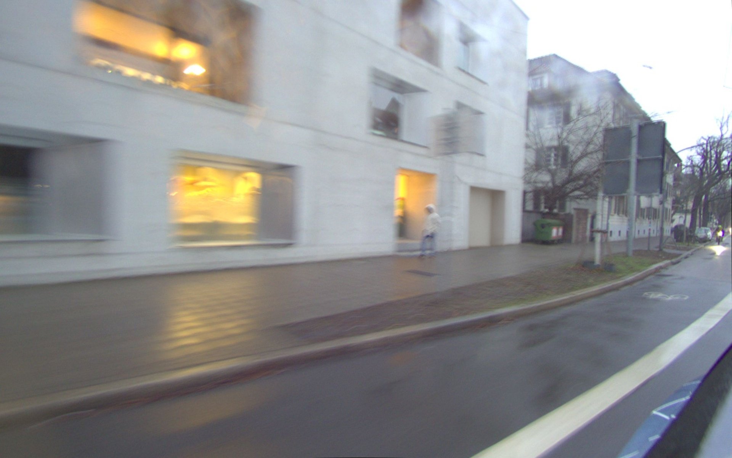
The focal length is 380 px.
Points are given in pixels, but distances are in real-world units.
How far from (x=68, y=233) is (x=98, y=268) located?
2.83ft

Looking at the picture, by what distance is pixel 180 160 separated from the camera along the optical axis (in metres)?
8.79

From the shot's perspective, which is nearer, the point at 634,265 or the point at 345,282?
the point at 345,282

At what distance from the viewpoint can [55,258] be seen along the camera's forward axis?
6.98 meters

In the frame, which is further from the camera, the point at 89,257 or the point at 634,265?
the point at 634,265

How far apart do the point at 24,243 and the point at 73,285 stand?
1.03 m

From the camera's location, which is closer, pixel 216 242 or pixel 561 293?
pixel 561 293

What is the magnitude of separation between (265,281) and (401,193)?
397 inches

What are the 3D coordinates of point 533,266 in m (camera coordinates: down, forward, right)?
(1.26, 11.86, 5.39)

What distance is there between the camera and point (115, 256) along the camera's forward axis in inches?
301

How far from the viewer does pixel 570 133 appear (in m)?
29.0

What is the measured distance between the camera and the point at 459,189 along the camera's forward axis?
54.1 ft

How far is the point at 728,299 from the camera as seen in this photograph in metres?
7.85

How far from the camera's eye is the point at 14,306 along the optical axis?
5.44 meters

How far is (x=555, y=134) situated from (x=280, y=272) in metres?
28.0

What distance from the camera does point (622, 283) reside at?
31.8 feet

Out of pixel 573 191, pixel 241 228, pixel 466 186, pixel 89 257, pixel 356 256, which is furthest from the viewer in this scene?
pixel 573 191

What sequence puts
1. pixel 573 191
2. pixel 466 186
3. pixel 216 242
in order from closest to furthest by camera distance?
pixel 216 242 < pixel 466 186 < pixel 573 191

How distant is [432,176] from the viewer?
1552cm

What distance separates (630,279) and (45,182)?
13765mm

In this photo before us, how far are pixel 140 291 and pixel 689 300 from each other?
10.6 metres

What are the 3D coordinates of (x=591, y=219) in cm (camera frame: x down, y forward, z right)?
(-33, 2462, 1496)

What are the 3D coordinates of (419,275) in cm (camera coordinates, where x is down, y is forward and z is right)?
(122, 943, 145)
